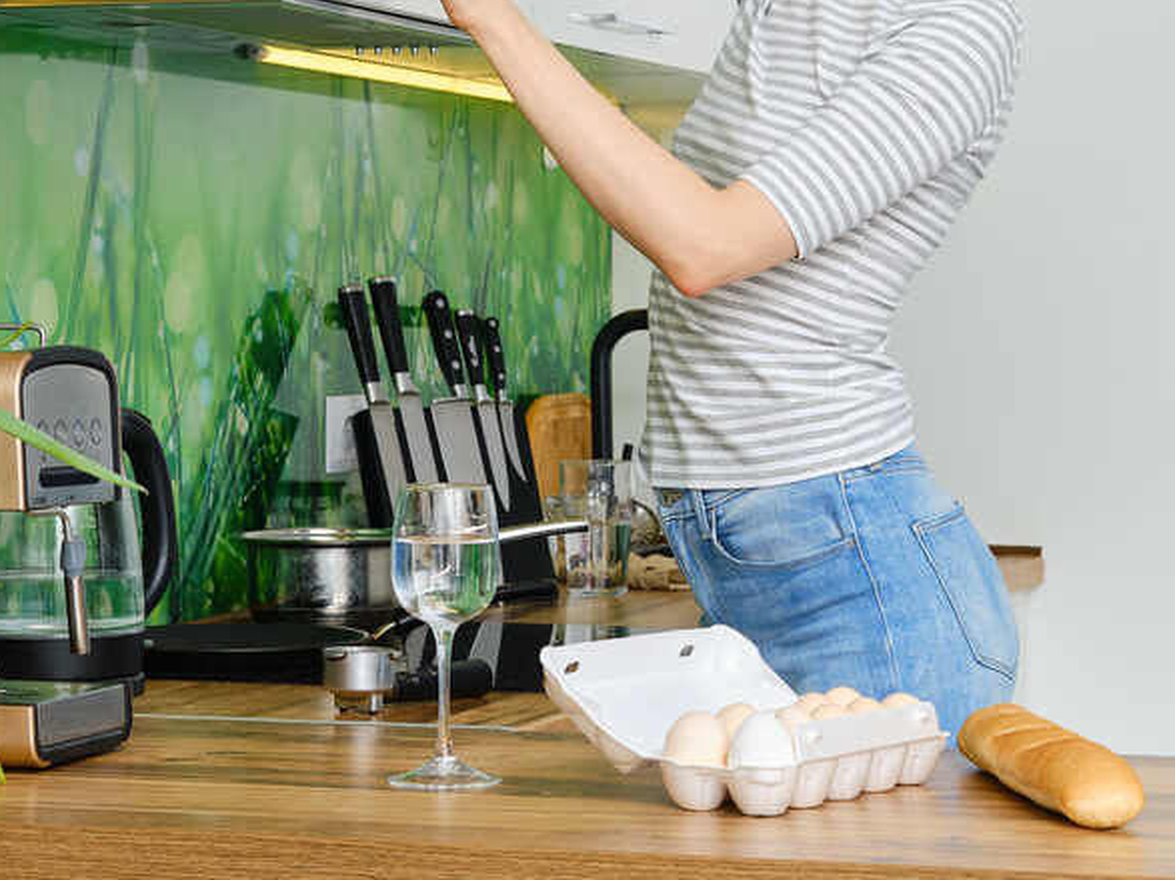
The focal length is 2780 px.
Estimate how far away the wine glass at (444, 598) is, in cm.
170.5
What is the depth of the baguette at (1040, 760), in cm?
156.7
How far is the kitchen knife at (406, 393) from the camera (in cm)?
298.2
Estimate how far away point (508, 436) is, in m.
3.141
